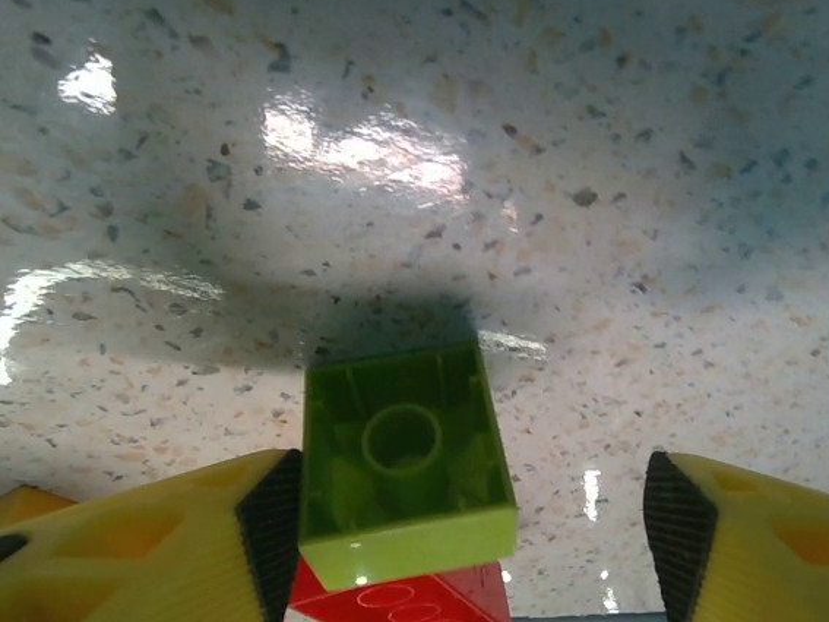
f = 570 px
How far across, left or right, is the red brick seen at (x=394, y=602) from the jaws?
Left 1.8 centimetres.
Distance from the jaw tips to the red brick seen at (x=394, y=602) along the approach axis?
1.2 centimetres.
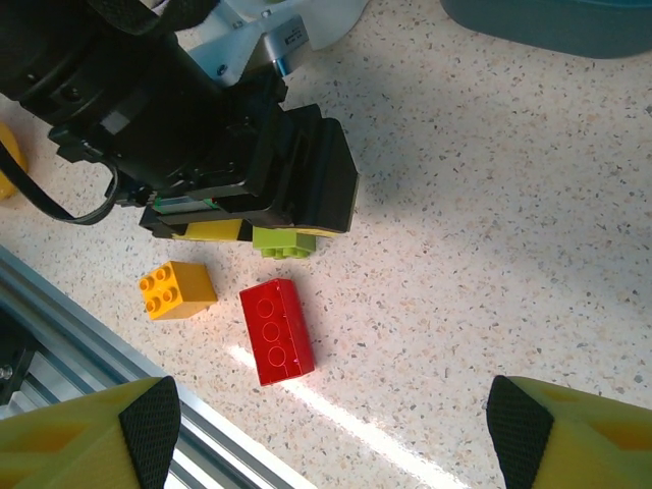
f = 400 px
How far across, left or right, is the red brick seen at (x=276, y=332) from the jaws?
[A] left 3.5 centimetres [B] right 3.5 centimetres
A
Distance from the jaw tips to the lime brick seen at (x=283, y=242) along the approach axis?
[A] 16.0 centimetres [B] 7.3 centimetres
A
